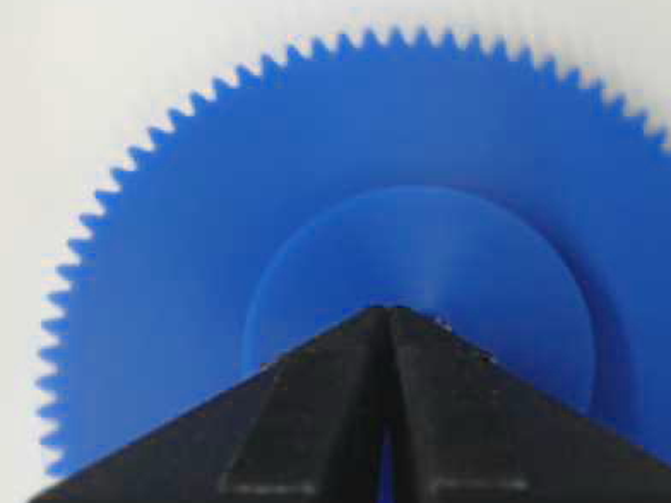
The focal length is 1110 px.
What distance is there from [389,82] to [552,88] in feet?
0.084

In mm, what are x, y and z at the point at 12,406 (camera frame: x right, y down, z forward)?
(-55, 26, 190)

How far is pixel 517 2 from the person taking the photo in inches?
7.70

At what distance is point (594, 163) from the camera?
174mm

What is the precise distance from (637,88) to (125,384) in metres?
0.099

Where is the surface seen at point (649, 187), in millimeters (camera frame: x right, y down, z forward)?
(49, -10, 173)

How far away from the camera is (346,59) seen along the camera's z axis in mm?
180

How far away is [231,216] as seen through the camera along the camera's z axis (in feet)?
0.581

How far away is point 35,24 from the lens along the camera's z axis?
0.666 feet

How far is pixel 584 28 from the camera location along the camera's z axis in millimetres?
193

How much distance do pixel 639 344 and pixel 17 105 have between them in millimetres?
114

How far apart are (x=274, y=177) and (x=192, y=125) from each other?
0.052ft

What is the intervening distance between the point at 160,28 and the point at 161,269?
1.90 inches

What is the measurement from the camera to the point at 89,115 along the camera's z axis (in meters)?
0.198

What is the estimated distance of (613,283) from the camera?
171 mm

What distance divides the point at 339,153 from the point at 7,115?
63mm

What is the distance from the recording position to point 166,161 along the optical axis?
0.589ft

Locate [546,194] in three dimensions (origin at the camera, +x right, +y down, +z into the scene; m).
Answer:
(0.033, -0.009, 0.174)
